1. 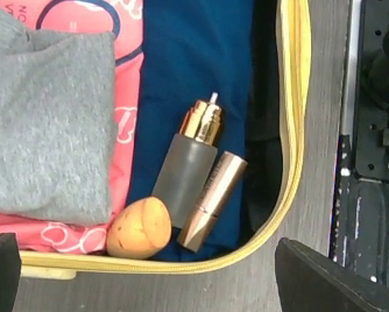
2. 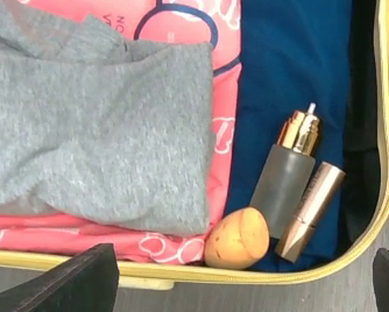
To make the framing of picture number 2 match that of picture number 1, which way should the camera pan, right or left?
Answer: Right.
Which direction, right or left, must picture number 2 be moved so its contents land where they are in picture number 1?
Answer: Left.
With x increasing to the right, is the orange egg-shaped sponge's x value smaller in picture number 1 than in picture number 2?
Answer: Yes.
